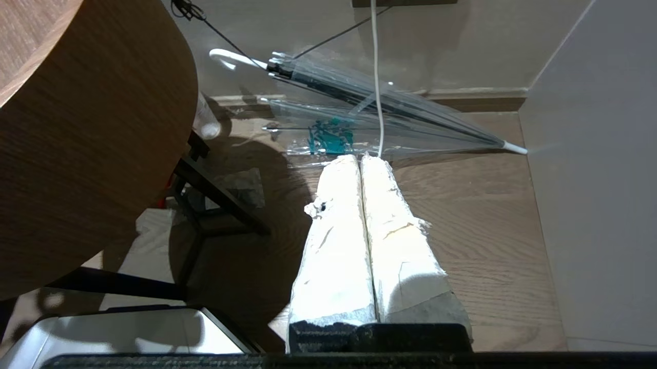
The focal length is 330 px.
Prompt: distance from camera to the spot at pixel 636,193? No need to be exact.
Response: 0.46 m

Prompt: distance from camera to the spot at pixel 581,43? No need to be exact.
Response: 0.57 m

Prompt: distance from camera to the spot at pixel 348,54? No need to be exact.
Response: 0.67 m

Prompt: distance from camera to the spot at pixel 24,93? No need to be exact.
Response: 0.19 m

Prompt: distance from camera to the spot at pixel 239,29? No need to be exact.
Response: 0.62 m

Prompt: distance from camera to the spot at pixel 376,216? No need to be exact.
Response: 0.09 m

